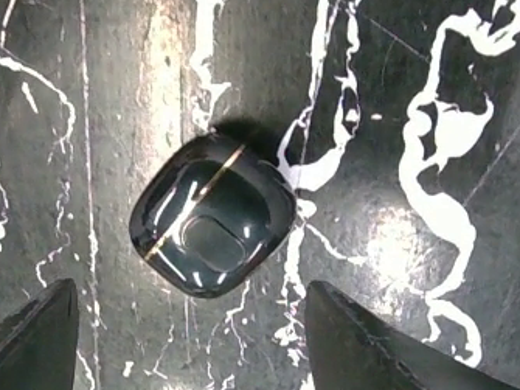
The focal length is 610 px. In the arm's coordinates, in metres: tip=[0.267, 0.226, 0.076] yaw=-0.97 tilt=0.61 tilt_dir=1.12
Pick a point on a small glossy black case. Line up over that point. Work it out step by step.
Small glossy black case: at (211, 213)
Going straight down, the gripper lands at: (232, 234)
Error right in the image: about -0.006 m
Error up in the image: about 0.007 m
Image right, in the arm's axes = (cos(yaw), sin(yaw)) = (cos(-0.97), sin(-0.97)) = (0.565, -0.825)
Image up, in the arm's axes = (-sin(yaw), cos(yaw)) = (0.825, 0.565)
Move = error right * image right + error up * image up = -0.006 * (0.565, -0.825) + 0.007 * (0.825, 0.565) = (0.002, 0.009) m
New position = tip + move = (0.267, 0.226) + (0.002, 0.009) = (0.269, 0.235) m
Length of the move = sqrt(0.002^2 + 0.009^2) = 0.009 m
Already lined up (within 0.02 m)? 0.009 < 0.02, so yes
